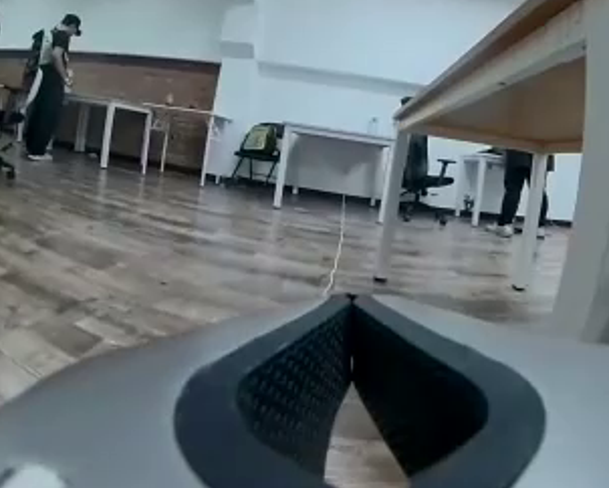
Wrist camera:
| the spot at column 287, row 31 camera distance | 9.2 feet. |
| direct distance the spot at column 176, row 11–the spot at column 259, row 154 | 7.2 feet. |
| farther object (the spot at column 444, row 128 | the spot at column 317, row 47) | The spot at column 317, row 47. |
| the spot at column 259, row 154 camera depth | 9.4 feet. |
